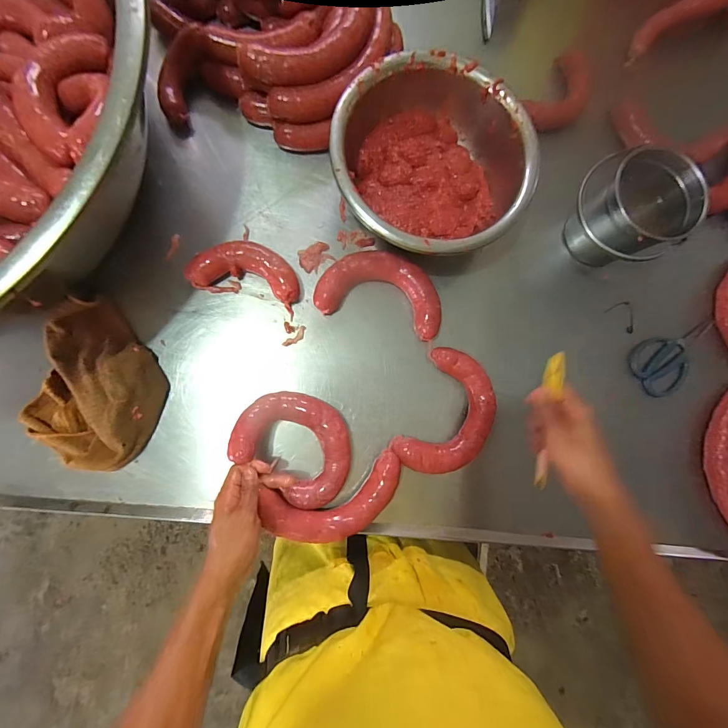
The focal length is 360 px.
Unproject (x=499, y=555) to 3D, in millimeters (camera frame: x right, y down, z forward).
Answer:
(523, 737, 1372)

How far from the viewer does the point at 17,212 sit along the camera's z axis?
0.399 meters

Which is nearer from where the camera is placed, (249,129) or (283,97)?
(283,97)

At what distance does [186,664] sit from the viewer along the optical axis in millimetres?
332

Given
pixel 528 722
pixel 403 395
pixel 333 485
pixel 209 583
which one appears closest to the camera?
pixel 528 722

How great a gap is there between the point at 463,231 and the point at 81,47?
0.542 metres

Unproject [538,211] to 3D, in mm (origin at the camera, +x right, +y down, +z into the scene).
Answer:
(305, -266, 621)

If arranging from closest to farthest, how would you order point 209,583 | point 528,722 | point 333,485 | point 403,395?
point 528,722 < point 209,583 < point 333,485 < point 403,395

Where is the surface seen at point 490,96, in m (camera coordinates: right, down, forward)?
(0.184, -0.388, 0.515)

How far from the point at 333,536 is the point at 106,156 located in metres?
0.500

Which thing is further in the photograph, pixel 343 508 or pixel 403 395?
pixel 403 395

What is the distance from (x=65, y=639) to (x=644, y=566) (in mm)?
1598

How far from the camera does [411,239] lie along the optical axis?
0.476 m

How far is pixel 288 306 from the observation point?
1.796ft

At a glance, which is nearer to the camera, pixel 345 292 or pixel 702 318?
pixel 345 292

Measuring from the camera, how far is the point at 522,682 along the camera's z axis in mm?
279

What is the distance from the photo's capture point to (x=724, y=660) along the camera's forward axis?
29.1 centimetres

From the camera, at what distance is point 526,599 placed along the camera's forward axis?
4.440 ft

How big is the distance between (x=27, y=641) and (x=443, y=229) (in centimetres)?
171.3

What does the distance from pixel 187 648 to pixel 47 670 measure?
133.0 centimetres

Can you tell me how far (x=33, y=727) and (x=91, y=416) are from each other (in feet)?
4.571

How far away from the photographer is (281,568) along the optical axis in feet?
1.849

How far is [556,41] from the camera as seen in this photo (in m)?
0.773
